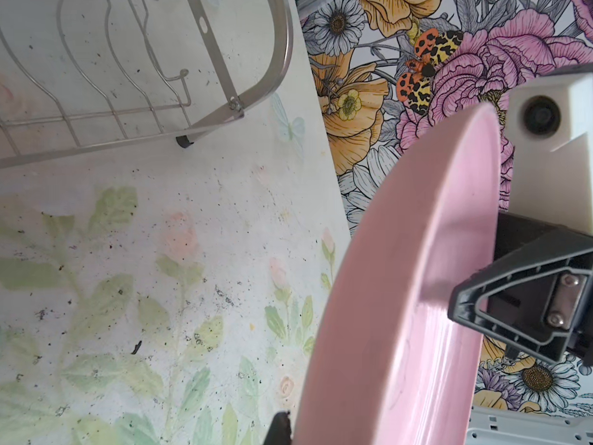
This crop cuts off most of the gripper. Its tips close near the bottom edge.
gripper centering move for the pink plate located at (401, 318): right by 18 millimeters; up by 49 millimeters
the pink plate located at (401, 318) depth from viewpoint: 62 millimeters
